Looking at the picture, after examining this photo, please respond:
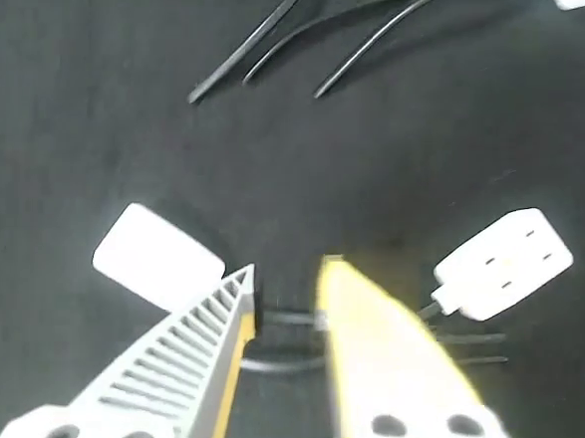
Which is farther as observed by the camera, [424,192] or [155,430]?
[424,192]

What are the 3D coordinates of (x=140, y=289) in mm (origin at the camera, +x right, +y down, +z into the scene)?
(-67, 31, 198)

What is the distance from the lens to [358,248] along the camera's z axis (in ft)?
0.684

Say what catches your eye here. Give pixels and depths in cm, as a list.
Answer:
- slotted outlet block [504,264]: 19.0 cm
- plain white block [158,257]: 19.7 cm

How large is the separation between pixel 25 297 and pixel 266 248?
0.108m

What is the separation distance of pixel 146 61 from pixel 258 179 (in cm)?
7.8

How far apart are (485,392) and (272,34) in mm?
191

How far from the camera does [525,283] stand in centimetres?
18.9

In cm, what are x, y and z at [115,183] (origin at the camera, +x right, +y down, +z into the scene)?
(-8.1, -1.6, 20.6)

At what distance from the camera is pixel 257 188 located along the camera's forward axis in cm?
20.9

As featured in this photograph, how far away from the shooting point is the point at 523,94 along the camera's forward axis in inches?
8.62

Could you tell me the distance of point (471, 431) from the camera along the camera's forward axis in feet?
0.247

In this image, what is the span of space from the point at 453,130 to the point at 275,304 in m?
0.116

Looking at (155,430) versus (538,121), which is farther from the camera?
(538,121)

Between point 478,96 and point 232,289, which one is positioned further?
point 478,96

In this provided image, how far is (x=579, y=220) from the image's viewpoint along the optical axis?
0.214 metres

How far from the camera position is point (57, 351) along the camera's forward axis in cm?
19.7

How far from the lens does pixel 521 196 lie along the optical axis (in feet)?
0.702
